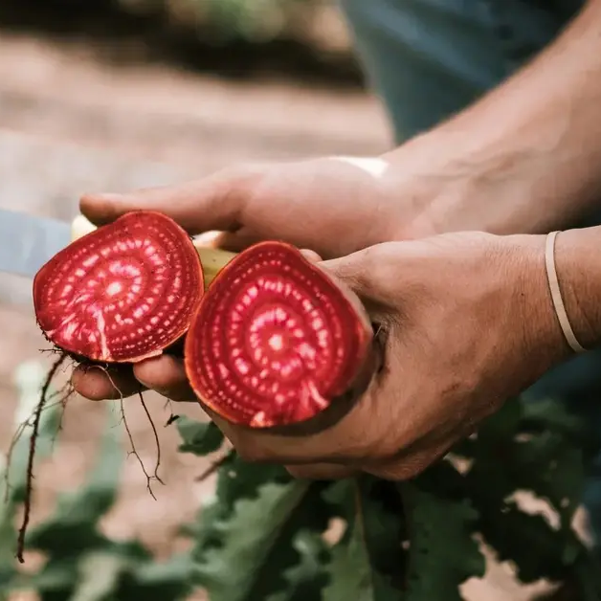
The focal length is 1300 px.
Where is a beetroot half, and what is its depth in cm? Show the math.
Position in the image: (276, 341)
Edge pixels: (186, 364), (367, 320)
Span in pixels = √((367 - 186)² + (364 - 320)²) = 186 px
Physical span ≈ 8.1 cm
Distance = focal length × physical span / span in pixels = 1300 × 8.1 / 186 = 56.6 cm
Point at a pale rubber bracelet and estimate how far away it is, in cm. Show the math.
Position in the image: (558, 296)
Edge pixels: (545, 236), (574, 352)
Span in pixels = √((574 - 545)² + (352 - 236)²) = 120 px
Physical span ≈ 5.2 cm
Distance = focal length × physical span / span in pixels = 1300 × 5.2 / 120 = 56.3 cm
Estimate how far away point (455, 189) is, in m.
0.717
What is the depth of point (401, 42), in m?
0.868
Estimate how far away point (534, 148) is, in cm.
70.7
